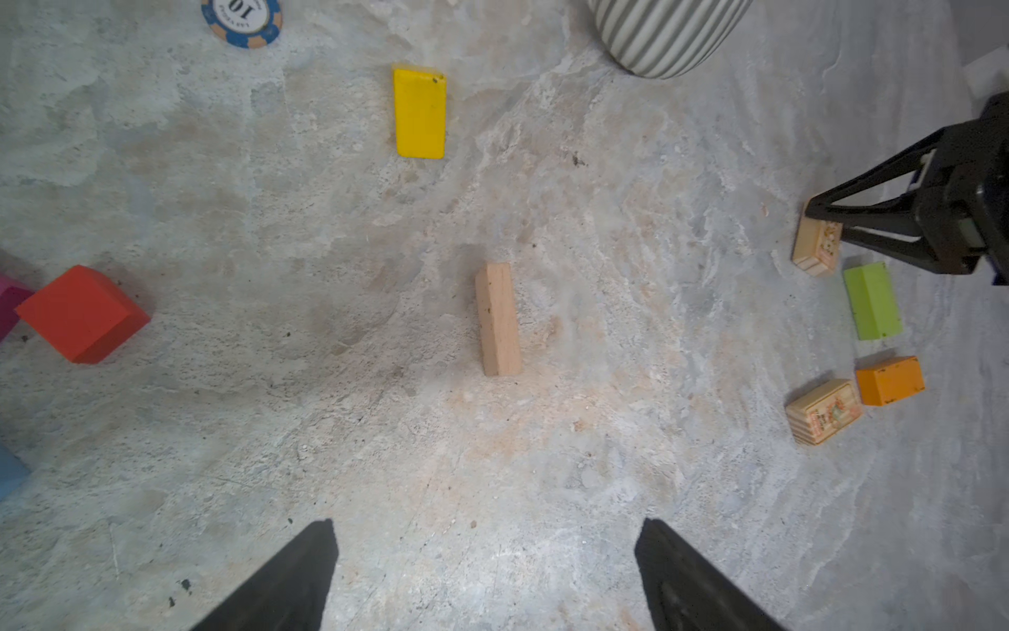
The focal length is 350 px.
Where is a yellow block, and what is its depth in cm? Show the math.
Pixel: (419, 114)
Endpoints: (394, 111), (445, 111)
Size in the image = 445 - 394 = 51 px
Actual size ≈ 3.0 cm
Distance from the camera = focal length · actual size / size in the image = 350 · 3.0 / 51 = 20.6 cm
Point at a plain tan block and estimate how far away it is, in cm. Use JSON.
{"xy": [497, 319], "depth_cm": 19.4}
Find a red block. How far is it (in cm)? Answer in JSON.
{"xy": [82, 314], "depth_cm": 15.9}
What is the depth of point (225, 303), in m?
0.187
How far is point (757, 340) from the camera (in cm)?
28.2
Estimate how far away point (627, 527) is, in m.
0.235
